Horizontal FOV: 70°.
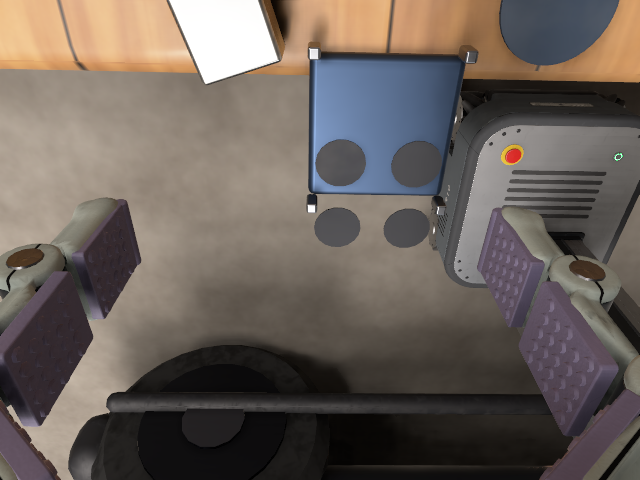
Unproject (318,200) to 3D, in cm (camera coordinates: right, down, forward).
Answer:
(-0.4, -11.4, 131.9)

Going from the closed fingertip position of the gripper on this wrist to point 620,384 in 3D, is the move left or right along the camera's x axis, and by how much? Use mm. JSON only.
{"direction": "right", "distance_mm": 60}

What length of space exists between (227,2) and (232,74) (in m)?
0.037

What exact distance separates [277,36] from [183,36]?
52 millimetres

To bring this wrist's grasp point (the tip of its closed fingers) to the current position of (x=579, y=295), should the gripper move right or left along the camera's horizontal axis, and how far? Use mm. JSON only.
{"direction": "right", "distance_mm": 60}

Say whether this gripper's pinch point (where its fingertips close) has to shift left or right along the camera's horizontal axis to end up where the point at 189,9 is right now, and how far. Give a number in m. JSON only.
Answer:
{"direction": "left", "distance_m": 0.067}

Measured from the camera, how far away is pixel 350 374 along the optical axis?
1.747 meters

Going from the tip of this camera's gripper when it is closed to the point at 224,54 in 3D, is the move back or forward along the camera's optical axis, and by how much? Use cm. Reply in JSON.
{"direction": "forward", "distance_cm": 11.6}

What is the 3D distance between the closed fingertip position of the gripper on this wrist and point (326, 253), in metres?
1.286

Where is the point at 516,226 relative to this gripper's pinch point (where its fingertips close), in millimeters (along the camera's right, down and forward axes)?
(56, -1, -16)

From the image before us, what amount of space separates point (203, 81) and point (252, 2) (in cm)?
5.2

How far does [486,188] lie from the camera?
1024 mm

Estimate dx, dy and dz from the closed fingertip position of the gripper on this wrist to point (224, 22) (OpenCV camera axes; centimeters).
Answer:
(-4.9, -11.6, 10.7)

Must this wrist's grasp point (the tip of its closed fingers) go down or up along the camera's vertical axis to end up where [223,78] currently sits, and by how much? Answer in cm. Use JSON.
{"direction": "up", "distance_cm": 9.1}

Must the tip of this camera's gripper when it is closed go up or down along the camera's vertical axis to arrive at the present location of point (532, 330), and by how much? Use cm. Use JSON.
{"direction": "down", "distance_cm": 2.4}

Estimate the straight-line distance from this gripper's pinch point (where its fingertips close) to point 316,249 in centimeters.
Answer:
127.7

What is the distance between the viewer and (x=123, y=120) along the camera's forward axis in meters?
1.180

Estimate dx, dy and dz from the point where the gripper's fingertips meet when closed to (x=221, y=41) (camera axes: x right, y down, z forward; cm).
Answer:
(-5.2, -10.8, 11.3)

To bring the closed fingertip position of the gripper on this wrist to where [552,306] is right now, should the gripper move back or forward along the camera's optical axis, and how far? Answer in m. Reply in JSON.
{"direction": "back", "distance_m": 0.039}

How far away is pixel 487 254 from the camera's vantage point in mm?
138
